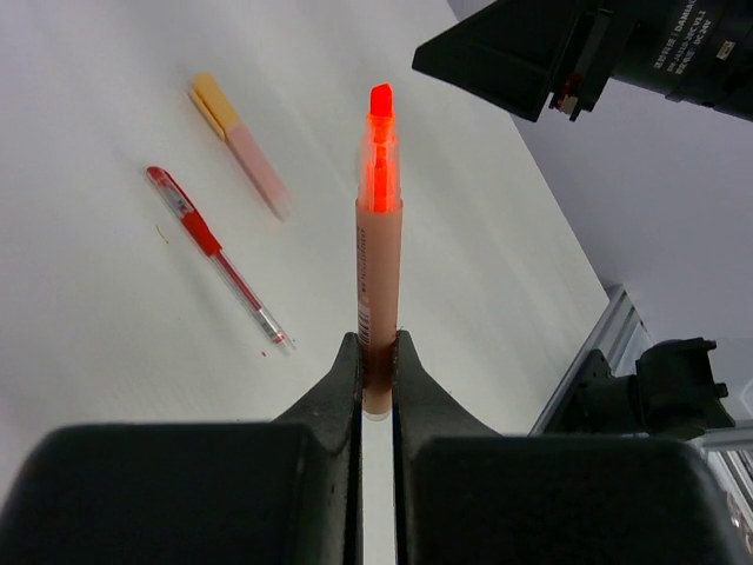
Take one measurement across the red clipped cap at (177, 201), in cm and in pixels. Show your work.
Actual span ≈ 6.7 cm
Edges: (153, 166), (215, 254)
Apparent span = √((215 − 153)² + (254 − 166)²) = 108 px
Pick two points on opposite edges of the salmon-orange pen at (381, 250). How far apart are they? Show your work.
Actual span ≈ 1.1 cm
Edges: (357, 250), (400, 250)
Apparent span = 400 − 357 = 43 px
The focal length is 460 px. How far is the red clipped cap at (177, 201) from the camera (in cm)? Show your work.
Distance = focal length × actual span ÷ apparent span = 460 × 6.7 ÷ 108 = 28.5 cm
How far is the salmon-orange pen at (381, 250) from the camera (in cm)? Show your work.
Distance = focal length × actual span ÷ apparent span = 460 × 1.1 ÷ 43 = 11.8 cm
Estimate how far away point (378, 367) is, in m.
0.112
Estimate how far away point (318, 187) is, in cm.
38.5
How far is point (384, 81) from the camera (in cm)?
50.4
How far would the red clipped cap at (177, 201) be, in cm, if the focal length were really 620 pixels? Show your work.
Distance = focal length × actual span ÷ apparent span = 620 × 6.7 ÷ 108 = 38.5 cm
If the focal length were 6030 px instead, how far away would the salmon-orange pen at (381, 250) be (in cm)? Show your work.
Distance = focal length × actual span ÷ apparent span = 6030 × 1.1 ÷ 43 = 154.3 cm
